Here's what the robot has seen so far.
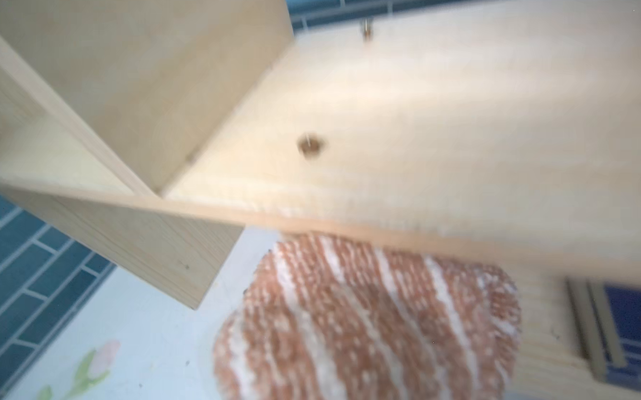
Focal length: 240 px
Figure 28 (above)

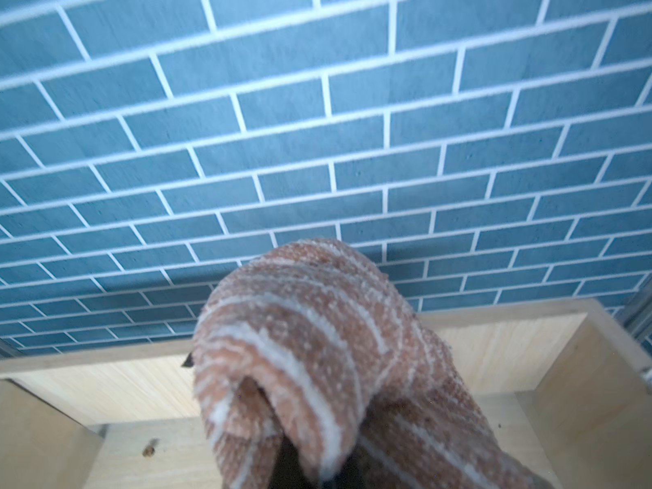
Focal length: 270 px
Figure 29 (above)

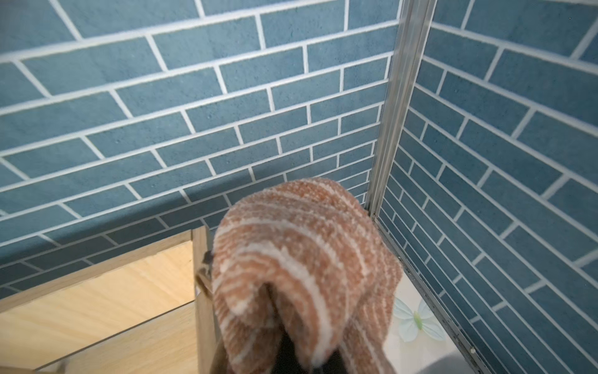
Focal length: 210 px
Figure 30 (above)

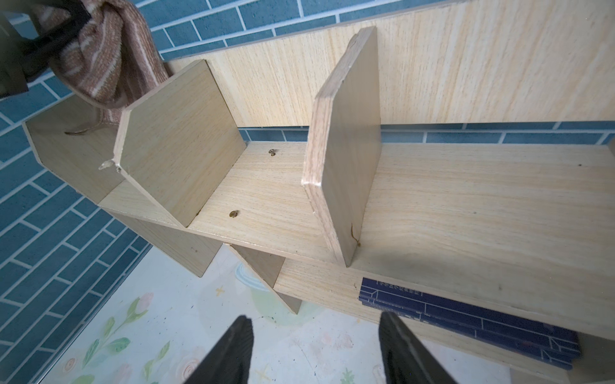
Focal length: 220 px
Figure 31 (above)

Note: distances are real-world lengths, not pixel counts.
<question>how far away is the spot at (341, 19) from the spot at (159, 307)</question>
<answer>653 mm</answer>
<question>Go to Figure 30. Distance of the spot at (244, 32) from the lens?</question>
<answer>259 mm</answer>
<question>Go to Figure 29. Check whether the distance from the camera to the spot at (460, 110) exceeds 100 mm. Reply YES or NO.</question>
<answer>YES</answer>
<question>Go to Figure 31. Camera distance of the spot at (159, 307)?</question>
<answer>490 mm</answer>
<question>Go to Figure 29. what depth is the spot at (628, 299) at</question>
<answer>510 mm</answer>
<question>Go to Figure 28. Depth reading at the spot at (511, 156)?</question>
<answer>70 mm</answer>
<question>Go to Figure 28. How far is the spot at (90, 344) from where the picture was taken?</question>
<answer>355 mm</answer>
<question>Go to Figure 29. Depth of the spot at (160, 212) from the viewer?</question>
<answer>351 mm</answer>
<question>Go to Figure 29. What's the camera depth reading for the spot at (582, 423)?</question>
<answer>175 mm</answer>
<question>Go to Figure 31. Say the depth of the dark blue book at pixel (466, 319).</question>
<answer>219 mm</answer>
